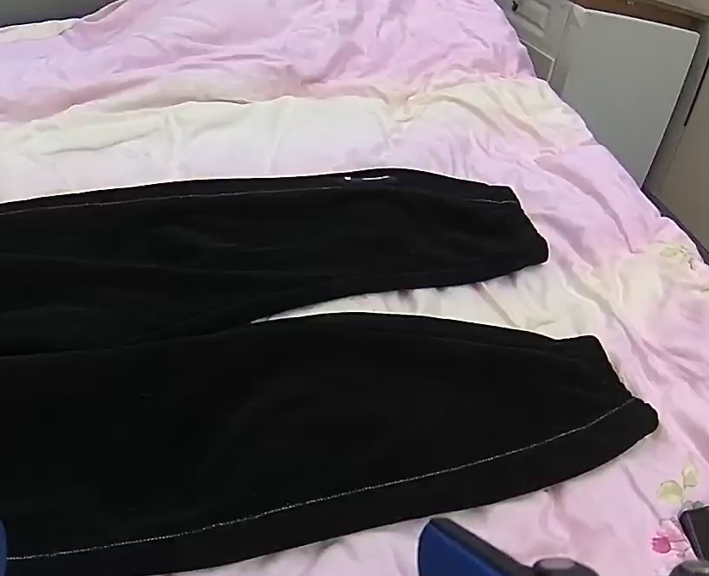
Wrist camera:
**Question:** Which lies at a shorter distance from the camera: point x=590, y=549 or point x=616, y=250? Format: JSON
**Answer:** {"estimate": "point x=590, y=549"}

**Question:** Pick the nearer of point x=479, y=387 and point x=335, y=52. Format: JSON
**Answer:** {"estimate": "point x=479, y=387"}

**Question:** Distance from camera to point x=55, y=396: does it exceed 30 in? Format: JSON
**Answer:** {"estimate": false}

